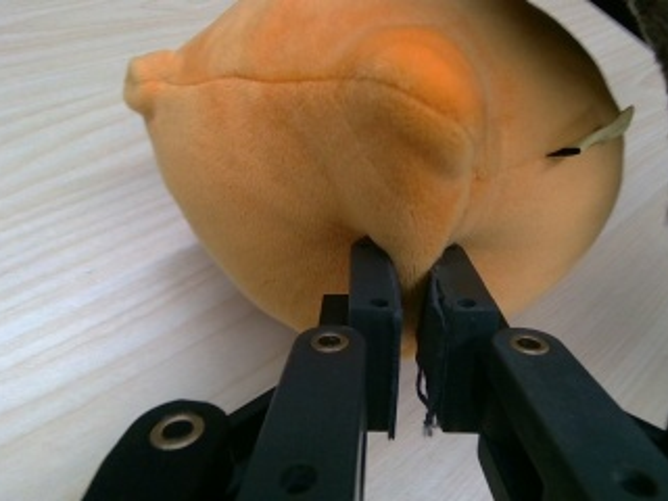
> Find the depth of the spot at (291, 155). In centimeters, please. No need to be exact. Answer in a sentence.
The distance between the lens and the spot at (291, 155) is 10cm.
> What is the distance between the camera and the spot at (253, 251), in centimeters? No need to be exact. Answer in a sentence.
The spot at (253, 251) has a depth from the camera of 11cm.
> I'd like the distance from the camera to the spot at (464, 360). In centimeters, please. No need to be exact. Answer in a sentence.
From the viewpoint of this photo, the spot at (464, 360) is 8cm away.
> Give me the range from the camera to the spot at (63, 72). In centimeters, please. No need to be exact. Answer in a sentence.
The spot at (63, 72) appears at a camera distance of 22cm.
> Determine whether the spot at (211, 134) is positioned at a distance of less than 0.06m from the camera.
No
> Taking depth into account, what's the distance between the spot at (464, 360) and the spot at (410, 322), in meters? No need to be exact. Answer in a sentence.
The spot at (464, 360) and the spot at (410, 322) sit about 0.02m from each other.
